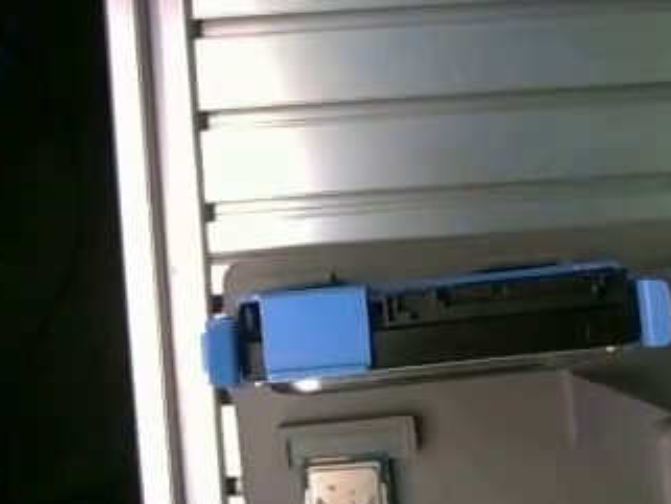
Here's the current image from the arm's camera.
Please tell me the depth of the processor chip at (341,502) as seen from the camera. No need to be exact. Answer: 334 millimeters
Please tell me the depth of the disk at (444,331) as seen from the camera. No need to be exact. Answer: 202 millimeters
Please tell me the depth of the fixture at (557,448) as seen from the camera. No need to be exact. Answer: 345 millimeters
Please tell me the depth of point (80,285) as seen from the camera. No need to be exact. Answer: 1177 millimeters
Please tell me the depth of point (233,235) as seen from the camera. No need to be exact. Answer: 358 millimeters
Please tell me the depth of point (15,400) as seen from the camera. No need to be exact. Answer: 1172 millimeters
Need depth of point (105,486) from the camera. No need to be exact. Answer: 1167 millimeters
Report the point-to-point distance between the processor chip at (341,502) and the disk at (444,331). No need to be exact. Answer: 158 millimeters
